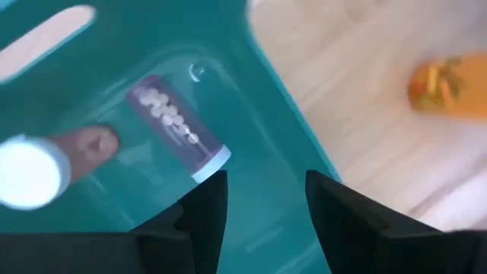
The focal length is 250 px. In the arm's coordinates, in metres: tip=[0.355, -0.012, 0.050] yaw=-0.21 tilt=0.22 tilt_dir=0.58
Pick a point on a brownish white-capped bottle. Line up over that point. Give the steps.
Brownish white-capped bottle: pixel (53, 160)
Spot straight below the gripper: (248, 152)
Gap right in the image ≈ -0.085 m
Gap up in the image ≈ 0.014 m, after correcting for the viewing angle (in raw pixels, the point is below the landing spot)
Image right, in the arm's axes = (cos(yaw), sin(yaw)) = (cos(-0.21), sin(-0.21)) = (0.978, -0.208)
Image up, in the arm's axes = (-sin(yaw), cos(yaw)) = (0.208, 0.978)
Move = gap right × image right + gap up × image up = -0.085 × (0.978, -0.208) + 0.014 × (0.208, 0.978) = (-0.080, 0.031) m
Target = tip + move = (0.355, -0.012) + (-0.080, 0.031) = (0.275, 0.019) m
Distance to move = √((-0.080)² + 0.031²) = 0.086 m
Lined up before the move (within 0.02 m)? 0.086 ≥ 0.02, so no
